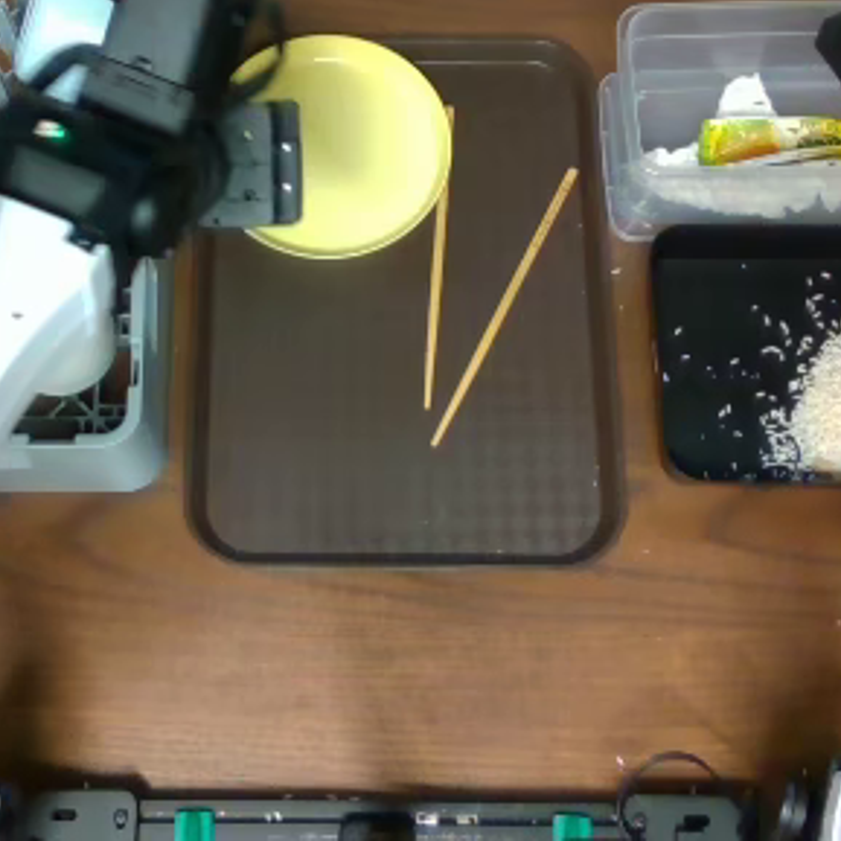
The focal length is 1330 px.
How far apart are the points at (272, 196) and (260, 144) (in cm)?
2.7
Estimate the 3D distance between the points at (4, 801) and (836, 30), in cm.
57.1
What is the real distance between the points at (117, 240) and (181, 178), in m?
0.04
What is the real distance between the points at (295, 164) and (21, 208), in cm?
22.9
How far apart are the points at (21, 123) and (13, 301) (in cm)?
8.0
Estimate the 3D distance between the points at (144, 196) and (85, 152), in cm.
3.1
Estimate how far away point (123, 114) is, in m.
0.56
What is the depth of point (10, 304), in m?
0.48
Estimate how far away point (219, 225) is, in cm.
69.3
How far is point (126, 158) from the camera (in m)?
0.51
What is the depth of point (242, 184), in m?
0.69
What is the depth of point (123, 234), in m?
0.52
